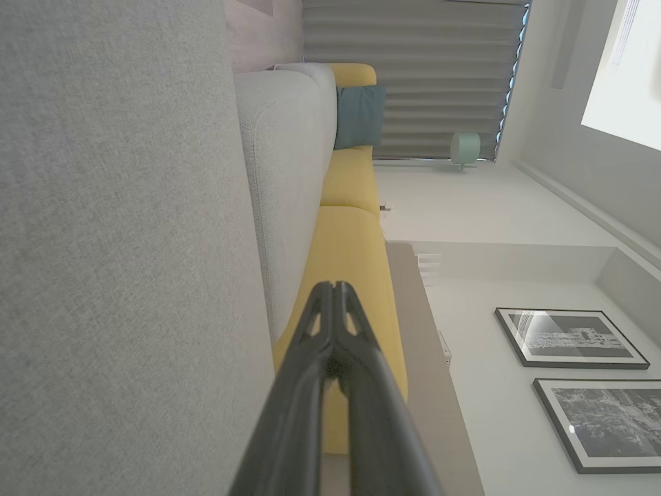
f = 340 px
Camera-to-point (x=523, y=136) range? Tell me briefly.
Somewhere near 3.63 m.
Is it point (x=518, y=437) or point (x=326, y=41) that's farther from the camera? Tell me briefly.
I think point (x=326, y=41).
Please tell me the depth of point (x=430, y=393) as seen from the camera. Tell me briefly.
Its depth is about 1.08 m.
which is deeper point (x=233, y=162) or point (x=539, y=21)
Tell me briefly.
point (x=539, y=21)
